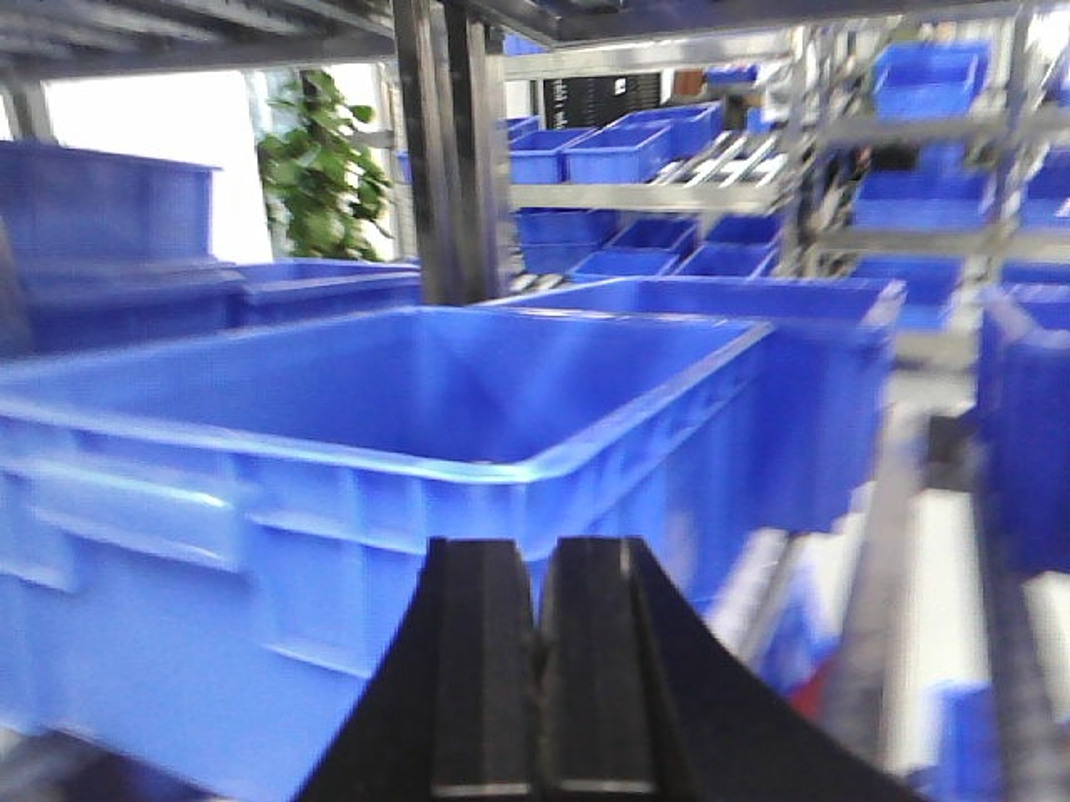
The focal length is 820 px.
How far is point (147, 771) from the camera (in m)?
0.35
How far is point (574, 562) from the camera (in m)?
0.11
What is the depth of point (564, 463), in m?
0.25
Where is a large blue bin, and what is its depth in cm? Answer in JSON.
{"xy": [72, 201], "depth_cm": 94.5}
